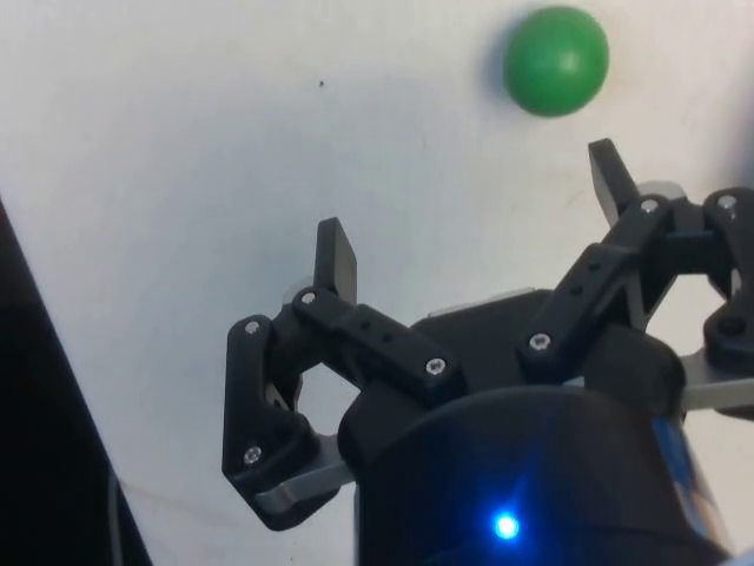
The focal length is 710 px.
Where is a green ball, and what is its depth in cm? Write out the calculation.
Location: (557, 60)
Edge pixels: (503, 61), (608, 61)
Size in pixels = 608 - 503 = 105 px
True size ≈ 4.1 cm
Depth = focal length * true size / size in pixels = 710 * 4.1 / 105 = 27.7 cm
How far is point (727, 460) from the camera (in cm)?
47.8
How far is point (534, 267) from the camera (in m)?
0.395
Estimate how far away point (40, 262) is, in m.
0.422
